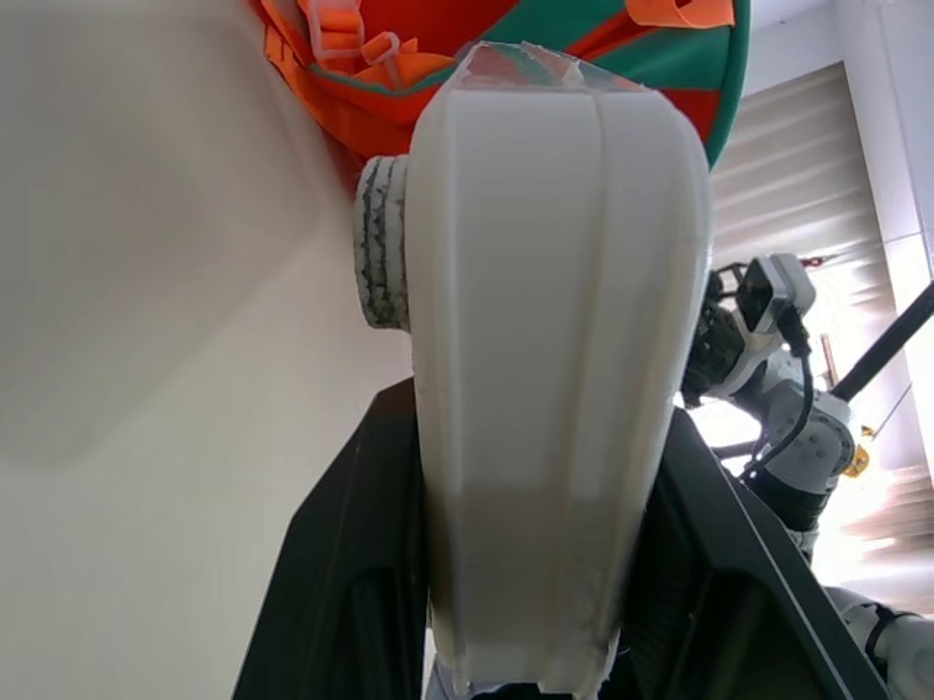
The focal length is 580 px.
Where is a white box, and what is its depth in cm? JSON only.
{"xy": [553, 363], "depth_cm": 5.6}
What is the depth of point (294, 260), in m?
0.22
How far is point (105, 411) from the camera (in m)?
0.13
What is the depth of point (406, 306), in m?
0.07
